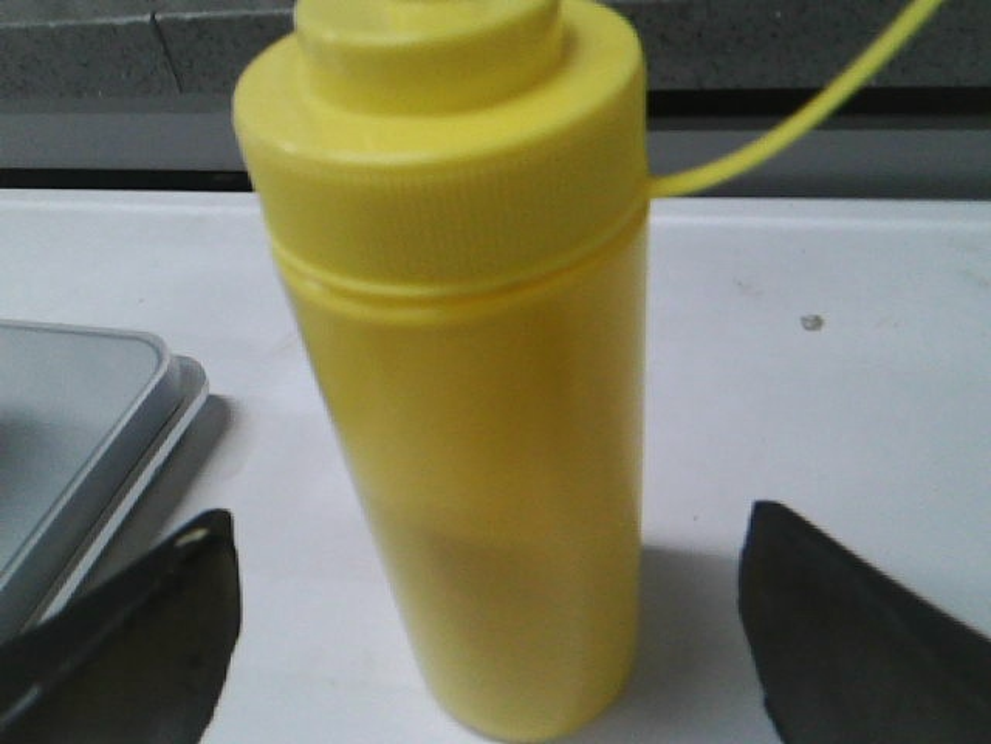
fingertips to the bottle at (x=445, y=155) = 9mm to the left, then 61mm up, then 2mm back
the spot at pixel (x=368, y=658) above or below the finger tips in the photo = below
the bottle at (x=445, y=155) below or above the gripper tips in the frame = above
